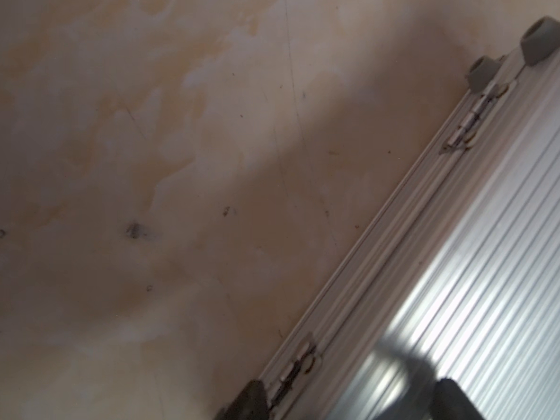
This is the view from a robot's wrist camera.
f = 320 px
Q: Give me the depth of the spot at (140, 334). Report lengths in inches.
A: 5.4 in.
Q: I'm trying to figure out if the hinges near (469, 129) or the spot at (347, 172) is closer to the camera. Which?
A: The hinges near (469, 129).
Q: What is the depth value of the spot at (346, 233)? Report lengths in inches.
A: 5.6 in.
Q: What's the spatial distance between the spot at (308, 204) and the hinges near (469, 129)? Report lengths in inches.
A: 2.8 in.
